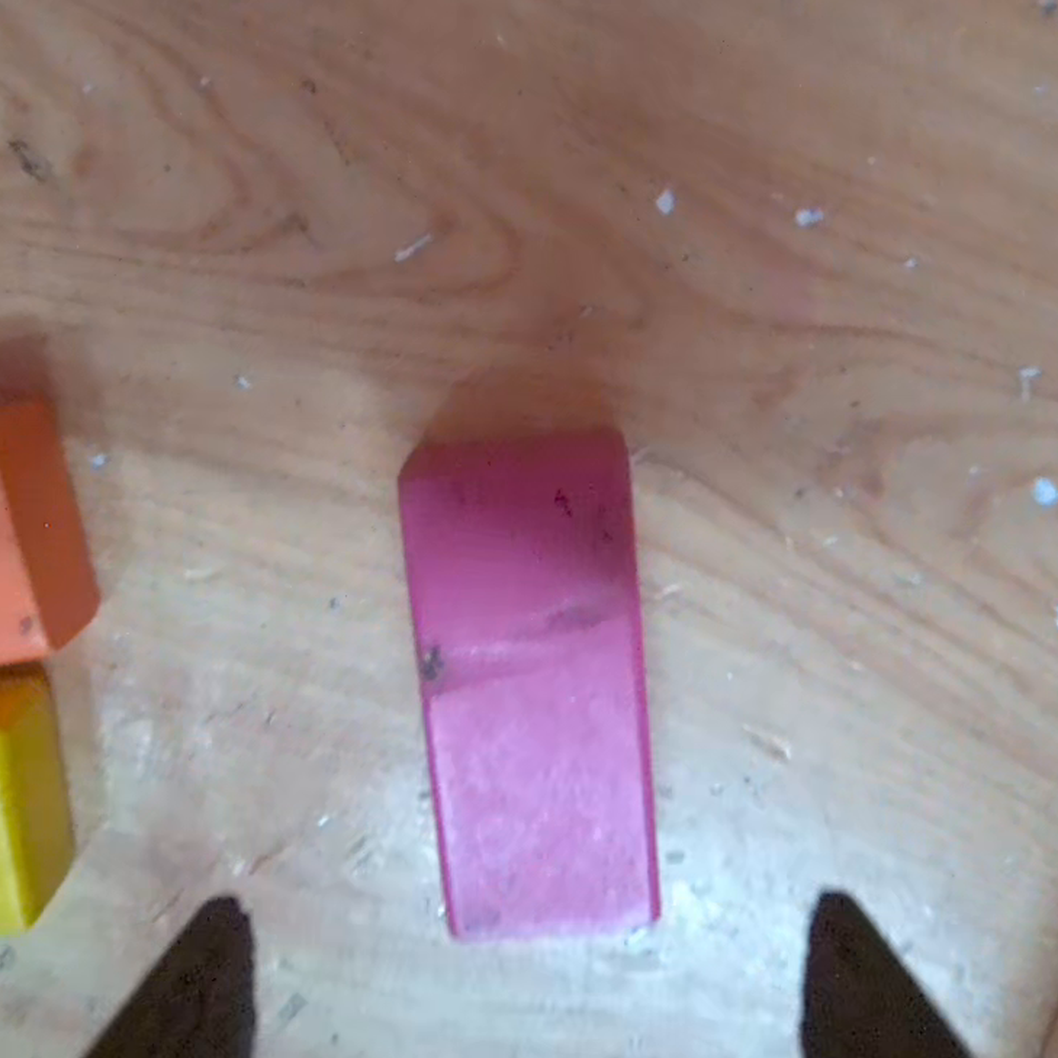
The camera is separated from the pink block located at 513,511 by 11.9 centimeters.
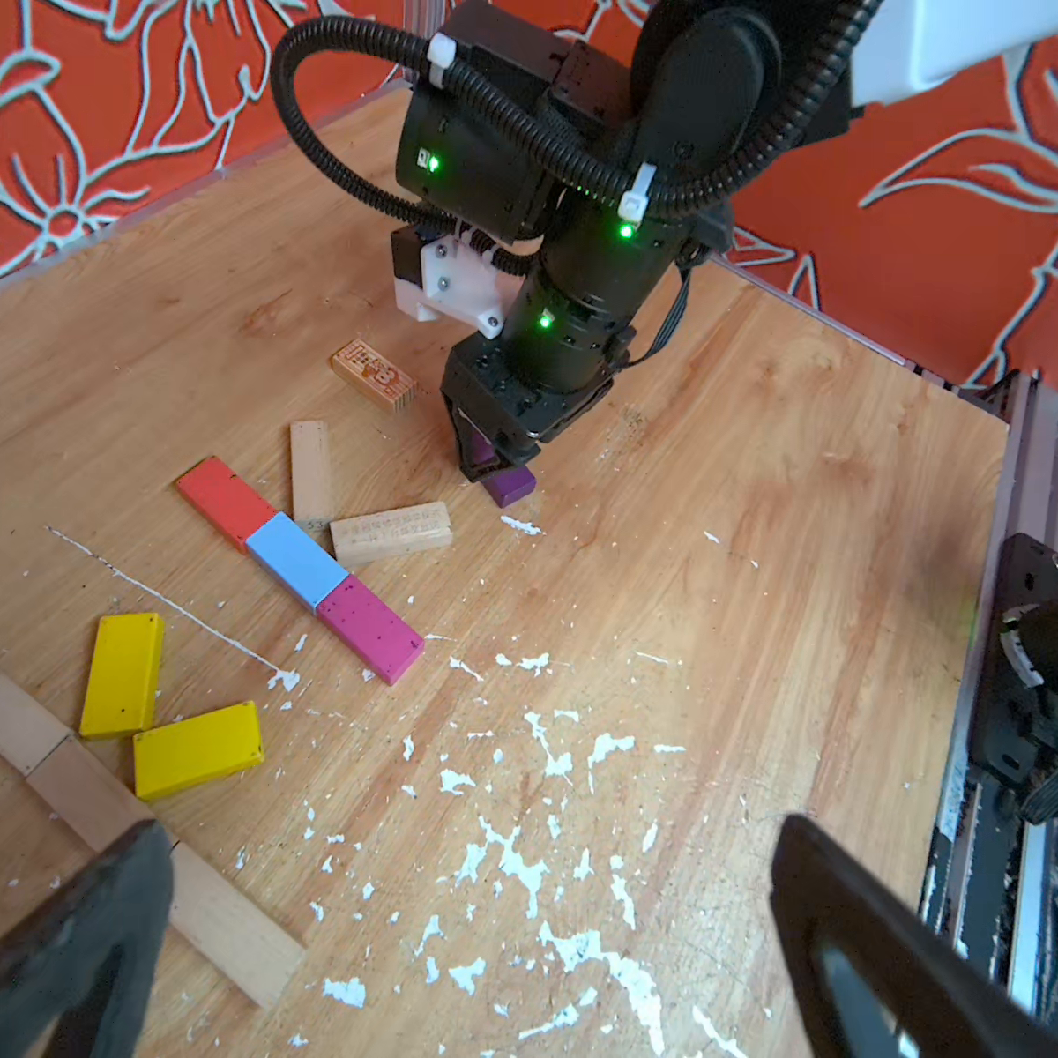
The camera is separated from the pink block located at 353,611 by 34.5 centimeters.
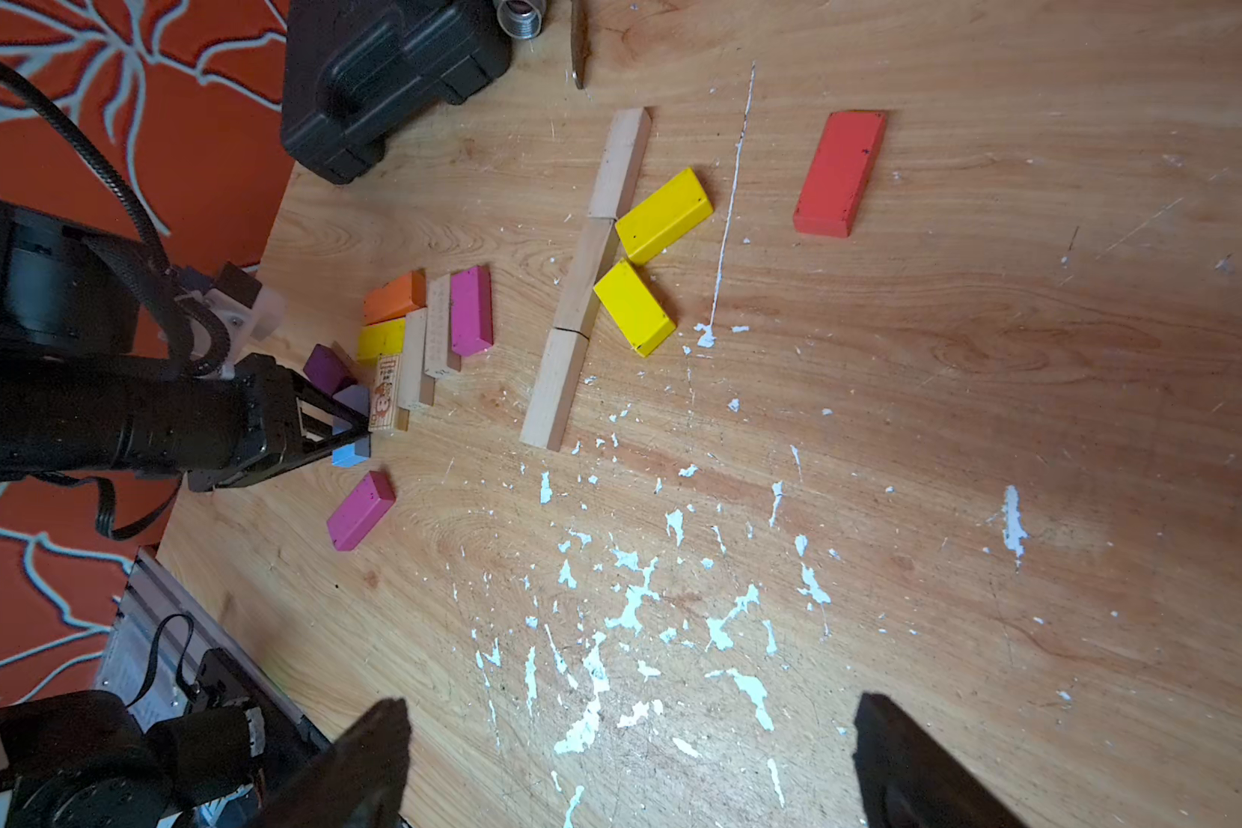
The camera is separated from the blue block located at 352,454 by 42.9 centimeters.
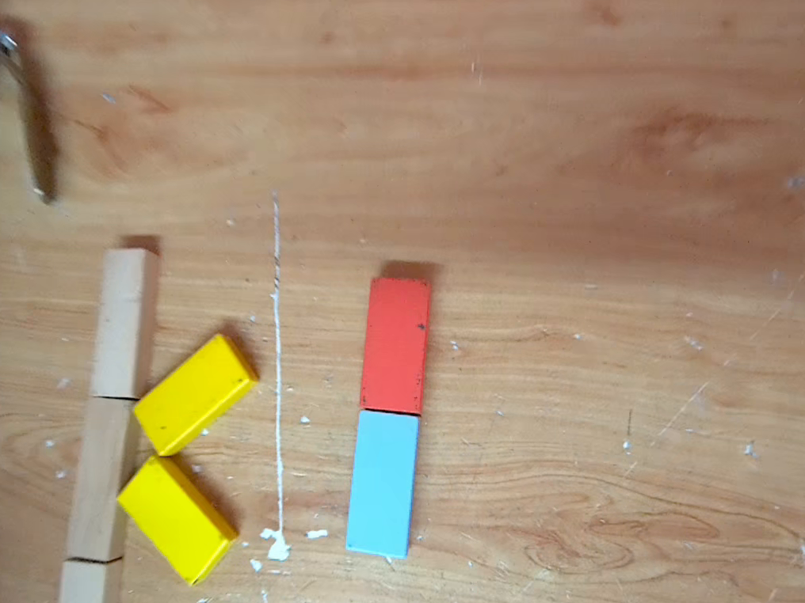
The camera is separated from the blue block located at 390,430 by 25.3 centimeters.
